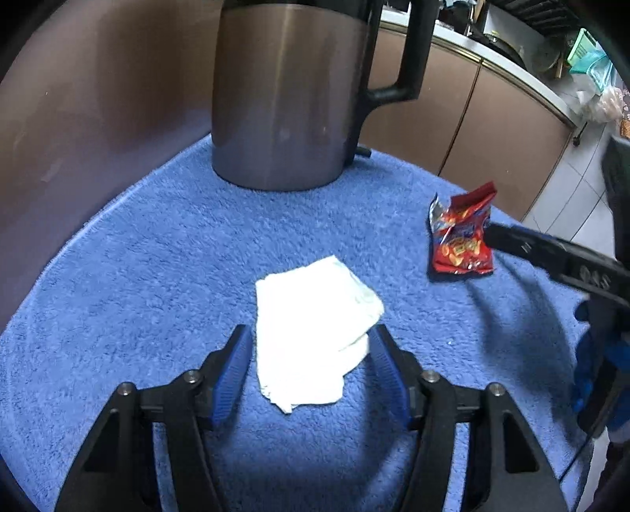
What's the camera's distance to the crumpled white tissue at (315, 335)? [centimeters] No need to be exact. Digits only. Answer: 12
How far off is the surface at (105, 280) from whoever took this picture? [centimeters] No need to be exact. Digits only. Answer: 13
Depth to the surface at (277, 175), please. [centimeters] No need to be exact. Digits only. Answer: 20
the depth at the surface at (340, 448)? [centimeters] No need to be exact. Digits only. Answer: 9
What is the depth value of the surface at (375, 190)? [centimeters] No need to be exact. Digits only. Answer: 23
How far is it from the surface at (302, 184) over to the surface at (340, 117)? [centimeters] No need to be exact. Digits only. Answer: 7
